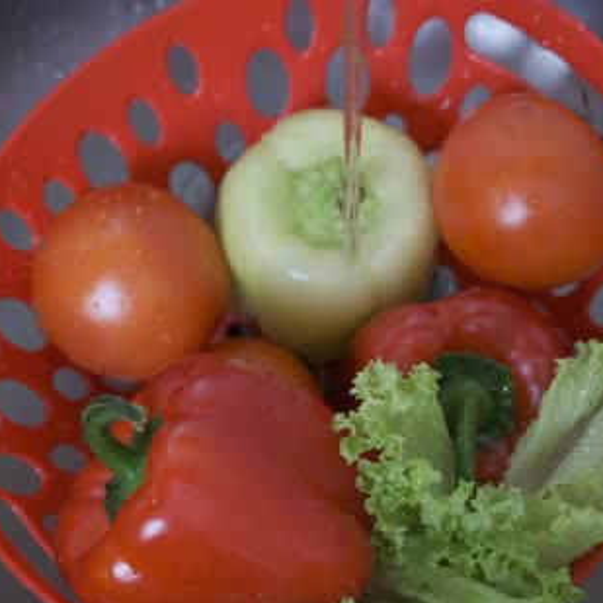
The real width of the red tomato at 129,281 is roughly 6.4 centimeters.
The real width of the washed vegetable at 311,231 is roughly 7.5 centimeters.
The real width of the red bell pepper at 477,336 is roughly 6.3 centimeters.
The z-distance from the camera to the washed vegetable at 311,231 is 57.5 centimeters.
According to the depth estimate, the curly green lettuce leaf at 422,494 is 49.0 centimeters from the camera.
